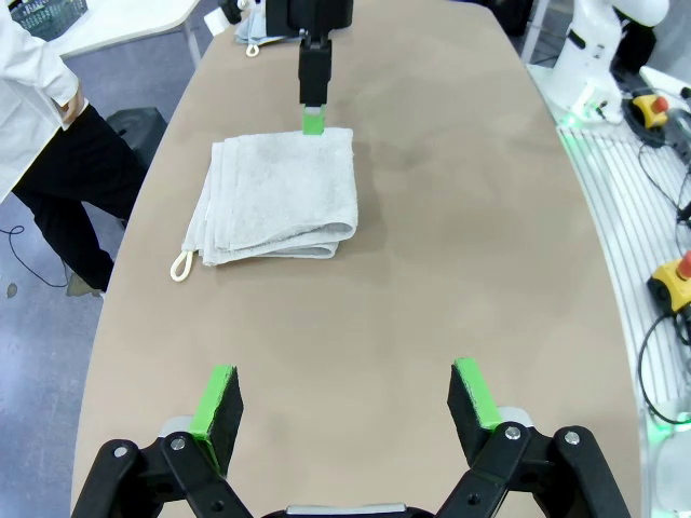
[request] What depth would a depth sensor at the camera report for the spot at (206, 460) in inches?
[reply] around 3.3 inches
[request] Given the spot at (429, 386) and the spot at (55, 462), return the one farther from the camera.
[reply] the spot at (55, 462)
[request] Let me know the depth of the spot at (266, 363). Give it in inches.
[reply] around 14.2 inches
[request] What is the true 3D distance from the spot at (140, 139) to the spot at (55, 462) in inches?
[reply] around 48.7 inches
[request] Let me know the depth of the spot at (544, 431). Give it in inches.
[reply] around 12.7 inches
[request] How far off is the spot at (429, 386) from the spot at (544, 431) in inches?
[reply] around 5.0 inches
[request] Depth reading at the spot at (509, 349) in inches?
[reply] around 14.4 inches
